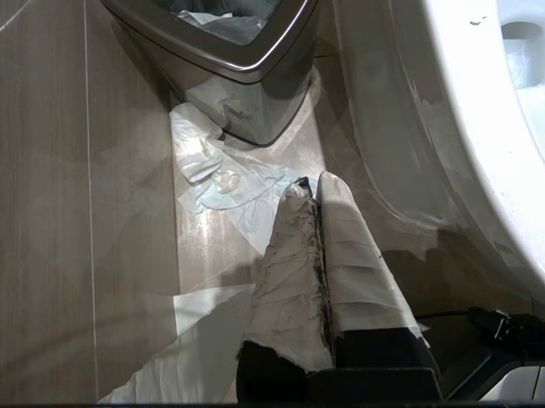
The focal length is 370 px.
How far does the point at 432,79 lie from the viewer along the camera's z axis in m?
0.256

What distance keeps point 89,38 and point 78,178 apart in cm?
16.6

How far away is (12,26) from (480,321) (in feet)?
2.052

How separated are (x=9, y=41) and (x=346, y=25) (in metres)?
0.559

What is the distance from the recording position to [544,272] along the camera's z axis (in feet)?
0.741

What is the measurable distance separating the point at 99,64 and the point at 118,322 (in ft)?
1.001

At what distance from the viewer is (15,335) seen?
27.7 cm

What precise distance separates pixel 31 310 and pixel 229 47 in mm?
303

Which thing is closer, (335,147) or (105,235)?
(105,235)

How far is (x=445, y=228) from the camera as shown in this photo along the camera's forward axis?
0.640m

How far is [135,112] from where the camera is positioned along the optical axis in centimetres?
52.9

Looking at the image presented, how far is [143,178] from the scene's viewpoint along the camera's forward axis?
54.3cm

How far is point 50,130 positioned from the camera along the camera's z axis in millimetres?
339

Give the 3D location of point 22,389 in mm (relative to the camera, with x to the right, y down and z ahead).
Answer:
(-189, 141, 280)

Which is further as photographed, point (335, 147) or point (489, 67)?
point (335, 147)

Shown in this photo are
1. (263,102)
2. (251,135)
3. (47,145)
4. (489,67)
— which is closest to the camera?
(489,67)

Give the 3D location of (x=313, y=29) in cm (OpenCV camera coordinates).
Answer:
(5.0, -21.3, 45.1)

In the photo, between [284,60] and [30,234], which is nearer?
[30,234]

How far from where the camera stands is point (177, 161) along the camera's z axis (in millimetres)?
659

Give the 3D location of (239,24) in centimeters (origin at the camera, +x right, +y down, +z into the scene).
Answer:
(-4.0, -21.7, 44.7)

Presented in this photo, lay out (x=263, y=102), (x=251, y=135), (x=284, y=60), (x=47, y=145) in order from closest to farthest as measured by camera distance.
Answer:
(x=47, y=145) < (x=284, y=60) < (x=263, y=102) < (x=251, y=135)

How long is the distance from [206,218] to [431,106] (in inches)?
18.58

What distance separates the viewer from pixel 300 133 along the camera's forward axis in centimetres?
69.6
